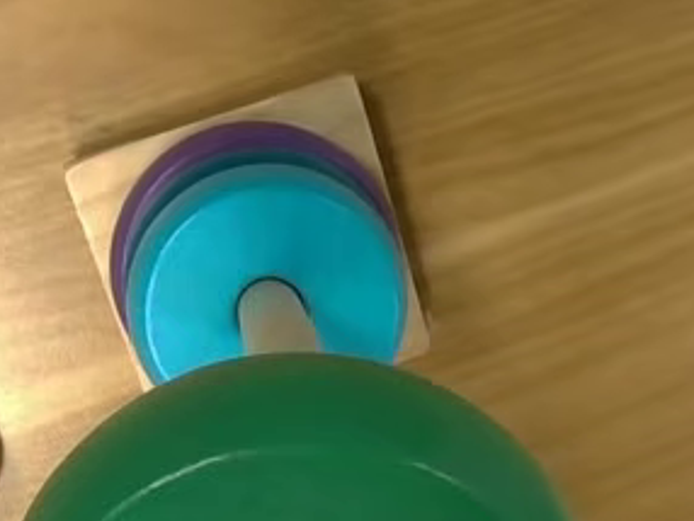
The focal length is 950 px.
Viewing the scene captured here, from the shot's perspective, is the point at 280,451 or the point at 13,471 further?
the point at 13,471

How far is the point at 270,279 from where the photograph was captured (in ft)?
0.691

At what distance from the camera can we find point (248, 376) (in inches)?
3.33

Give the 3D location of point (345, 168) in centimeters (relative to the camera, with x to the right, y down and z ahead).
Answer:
(-0.1, -2.3, 25.0)

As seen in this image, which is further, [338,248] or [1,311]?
[1,311]

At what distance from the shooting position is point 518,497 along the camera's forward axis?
81mm

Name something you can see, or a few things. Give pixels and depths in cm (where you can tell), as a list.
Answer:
- thick dark green ring [299,444]
- round pale peg [280,325]: 18.4 cm
- wider purple ring [253,139]
- flat light blue ring [217,248]

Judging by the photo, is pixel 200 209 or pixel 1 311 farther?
pixel 1 311

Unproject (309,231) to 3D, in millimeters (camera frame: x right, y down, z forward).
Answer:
(-9, -6, 212)

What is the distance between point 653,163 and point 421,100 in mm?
77

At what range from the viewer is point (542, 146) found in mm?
297

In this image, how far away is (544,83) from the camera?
0.964 feet

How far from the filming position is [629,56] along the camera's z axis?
29.7 cm

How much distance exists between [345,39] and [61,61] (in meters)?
0.081

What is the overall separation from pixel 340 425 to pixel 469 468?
1.1cm

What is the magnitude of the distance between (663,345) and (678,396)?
1.9cm

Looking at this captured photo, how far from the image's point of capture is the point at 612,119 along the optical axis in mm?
300

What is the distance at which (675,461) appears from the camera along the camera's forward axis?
1.068 feet
